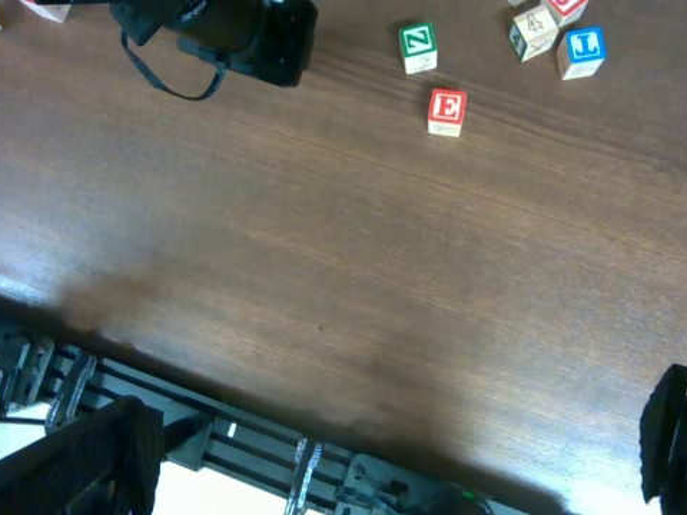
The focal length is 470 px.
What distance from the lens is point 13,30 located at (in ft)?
1.743

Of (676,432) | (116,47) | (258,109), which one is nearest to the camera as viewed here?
(676,432)

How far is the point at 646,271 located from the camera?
390 millimetres

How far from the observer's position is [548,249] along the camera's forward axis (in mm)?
407

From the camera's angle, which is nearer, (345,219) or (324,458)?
(324,458)

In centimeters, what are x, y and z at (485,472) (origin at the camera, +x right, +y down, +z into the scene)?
(12.4, 18.7, 39.4)

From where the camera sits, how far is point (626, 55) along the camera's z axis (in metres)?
0.413

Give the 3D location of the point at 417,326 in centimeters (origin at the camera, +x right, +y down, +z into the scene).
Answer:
(6.8, 6.3, 42.1)

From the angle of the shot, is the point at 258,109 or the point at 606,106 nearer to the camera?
the point at 606,106

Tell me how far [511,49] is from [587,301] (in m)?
0.248

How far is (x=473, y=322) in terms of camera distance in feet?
1.352

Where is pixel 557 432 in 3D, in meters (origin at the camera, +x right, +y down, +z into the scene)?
(0.186, 0.153, 0.390)

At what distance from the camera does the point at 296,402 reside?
0.433 meters

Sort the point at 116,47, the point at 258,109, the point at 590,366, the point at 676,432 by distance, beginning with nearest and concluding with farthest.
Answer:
the point at 676,432
the point at 590,366
the point at 258,109
the point at 116,47

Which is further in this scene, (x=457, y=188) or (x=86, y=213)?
(x=86, y=213)

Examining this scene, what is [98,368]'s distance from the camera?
17.87 inches

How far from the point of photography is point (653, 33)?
410 mm

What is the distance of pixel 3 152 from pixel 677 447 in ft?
2.047

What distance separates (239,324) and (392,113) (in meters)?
0.250

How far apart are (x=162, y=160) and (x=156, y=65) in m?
0.104

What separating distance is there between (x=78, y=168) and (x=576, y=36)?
0.501 meters

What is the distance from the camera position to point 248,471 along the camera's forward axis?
0.423 meters

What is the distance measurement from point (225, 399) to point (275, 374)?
0.178 feet
